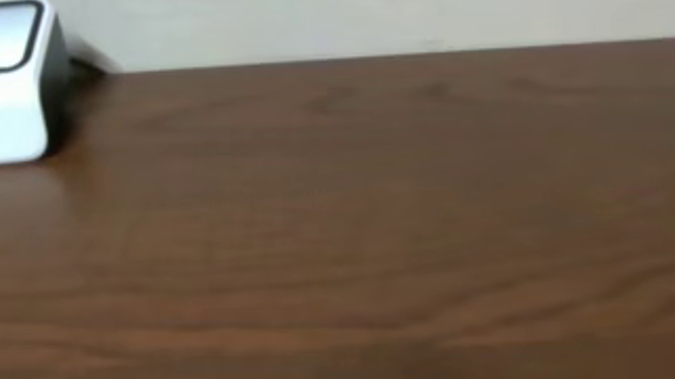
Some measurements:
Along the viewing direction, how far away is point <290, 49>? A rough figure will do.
60cm
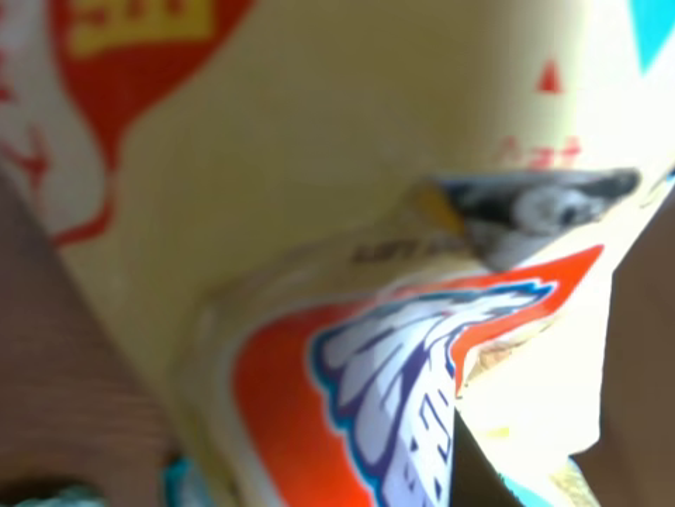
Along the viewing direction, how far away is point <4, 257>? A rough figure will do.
46cm
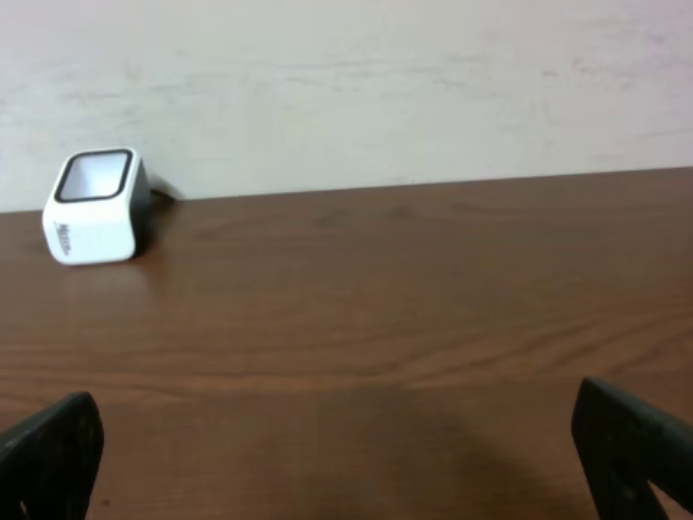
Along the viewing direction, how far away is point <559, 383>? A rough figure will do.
31cm
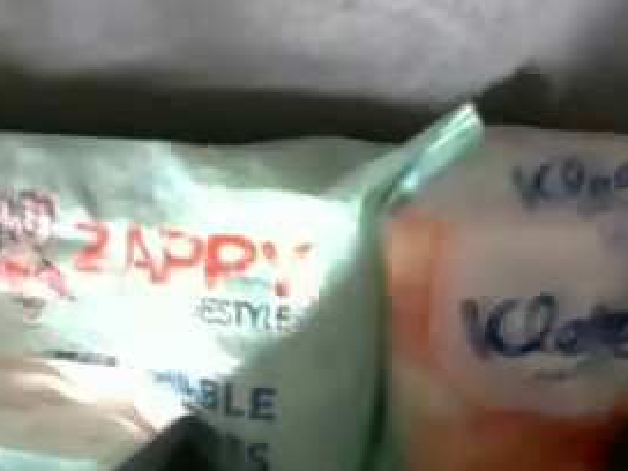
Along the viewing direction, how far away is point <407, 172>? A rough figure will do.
8cm
